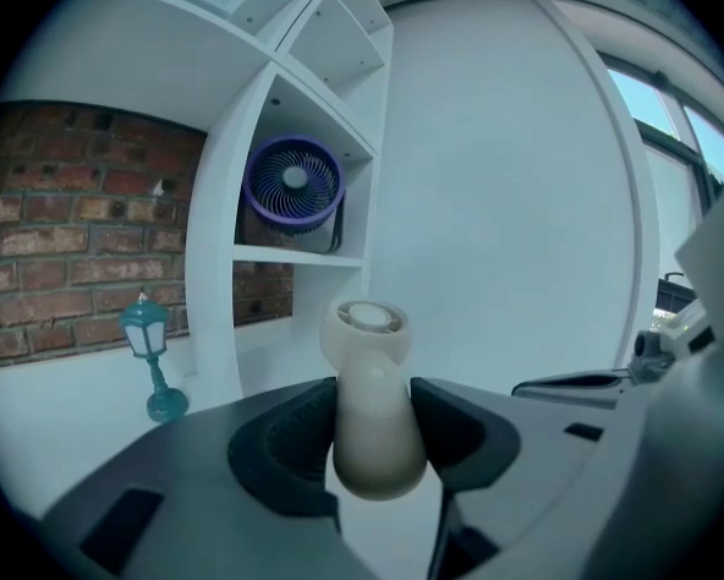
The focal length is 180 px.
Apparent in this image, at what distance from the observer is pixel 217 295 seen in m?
0.161

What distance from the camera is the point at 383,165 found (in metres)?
0.506

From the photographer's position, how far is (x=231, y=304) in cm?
17.2

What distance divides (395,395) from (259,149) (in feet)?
1.076

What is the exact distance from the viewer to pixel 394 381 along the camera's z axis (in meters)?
0.094

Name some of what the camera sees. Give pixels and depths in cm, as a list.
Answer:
- handle (376,430): 7.3 cm

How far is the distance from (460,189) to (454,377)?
0.512m

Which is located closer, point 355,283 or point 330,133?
point 330,133

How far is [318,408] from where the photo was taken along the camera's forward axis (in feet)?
0.253

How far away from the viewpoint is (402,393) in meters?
0.090

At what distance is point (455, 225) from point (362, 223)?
9.68 inches

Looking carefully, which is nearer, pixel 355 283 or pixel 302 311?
pixel 355 283

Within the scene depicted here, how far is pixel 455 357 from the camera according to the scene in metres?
0.448

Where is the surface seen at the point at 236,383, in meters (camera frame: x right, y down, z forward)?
(-0.149, 0.111, 0.184)

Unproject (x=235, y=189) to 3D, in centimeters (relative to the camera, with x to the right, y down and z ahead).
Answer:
(-12.9, -10.0, 15.2)

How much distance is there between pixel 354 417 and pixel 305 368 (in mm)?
366

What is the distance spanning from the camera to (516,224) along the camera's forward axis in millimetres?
352
